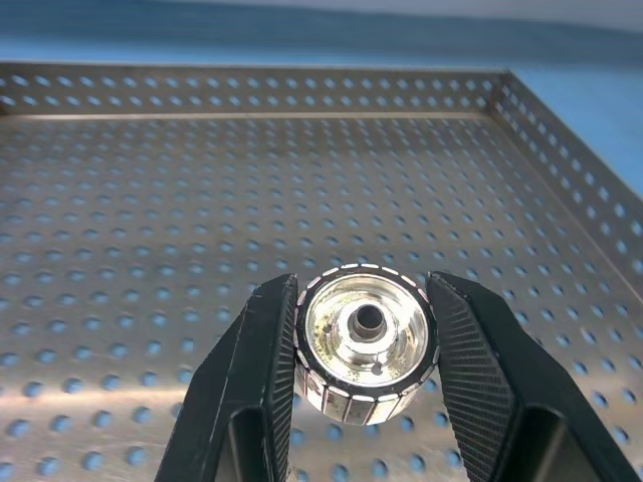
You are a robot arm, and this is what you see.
How far away does the spot at (x=181, y=269) sit from the point where this was shot? [meters]
Around 0.217 meters
How much distance separates the camera from the spot at (x=227, y=144)? [meters]
Around 0.300 meters
Need depth of the spot at (x=337, y=387) from the camera. [meters]
Around 0.085 meters
